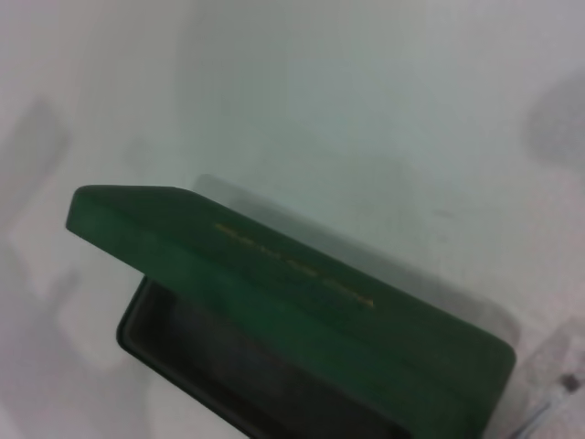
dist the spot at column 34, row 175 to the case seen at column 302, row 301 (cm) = 22
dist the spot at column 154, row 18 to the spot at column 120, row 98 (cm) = 5
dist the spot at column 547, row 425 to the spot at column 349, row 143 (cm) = 14
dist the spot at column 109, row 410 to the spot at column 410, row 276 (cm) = 16
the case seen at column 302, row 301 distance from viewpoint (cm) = 18
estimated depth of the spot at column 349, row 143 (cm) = 26
